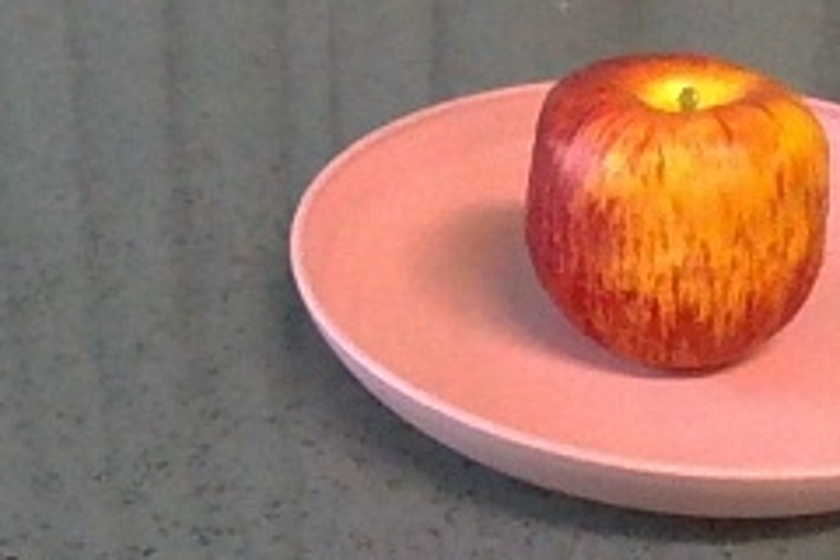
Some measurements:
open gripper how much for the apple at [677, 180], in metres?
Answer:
approx. 0.066 metres
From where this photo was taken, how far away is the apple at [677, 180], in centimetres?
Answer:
approx. 29.5 centimetres
